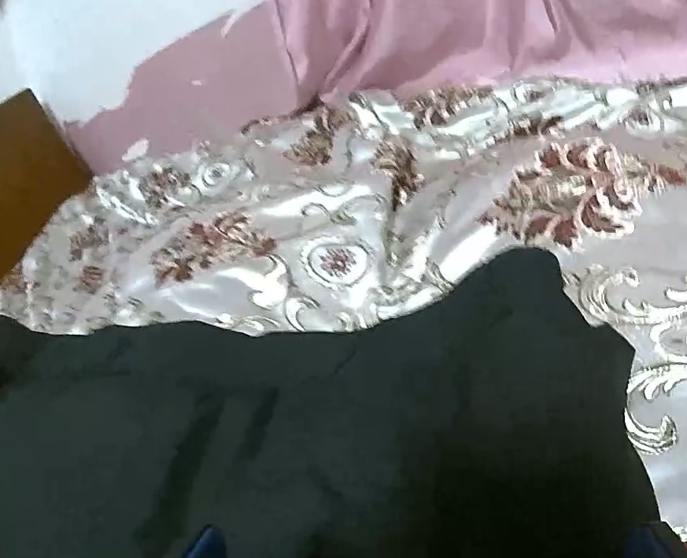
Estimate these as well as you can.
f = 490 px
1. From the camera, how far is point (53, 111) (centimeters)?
About 141.1 cm
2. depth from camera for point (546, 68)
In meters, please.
About 0.926 m
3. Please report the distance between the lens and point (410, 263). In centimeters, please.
About 50.7 cm
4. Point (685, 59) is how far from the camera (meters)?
About 0.766 m
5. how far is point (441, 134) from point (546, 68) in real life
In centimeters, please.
About 34.8 cm
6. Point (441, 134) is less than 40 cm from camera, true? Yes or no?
No
